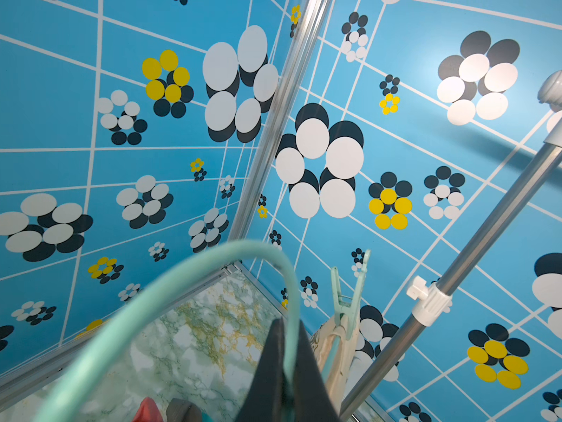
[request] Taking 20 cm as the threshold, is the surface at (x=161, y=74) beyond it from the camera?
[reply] yes
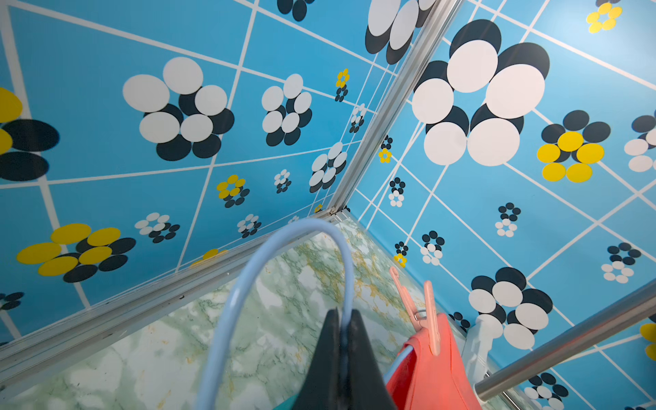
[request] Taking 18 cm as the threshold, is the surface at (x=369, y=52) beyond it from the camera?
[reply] yes
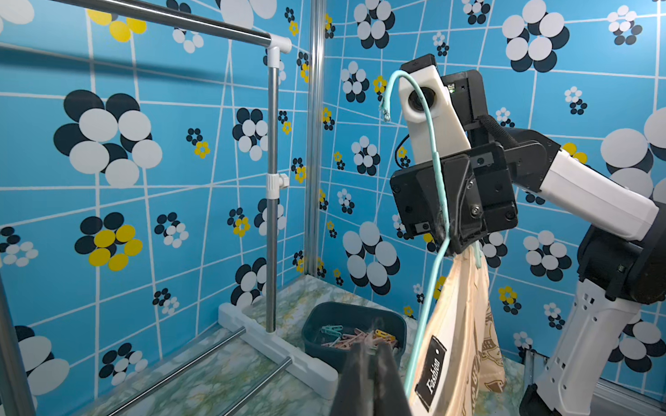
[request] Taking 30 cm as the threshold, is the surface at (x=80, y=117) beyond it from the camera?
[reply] yes
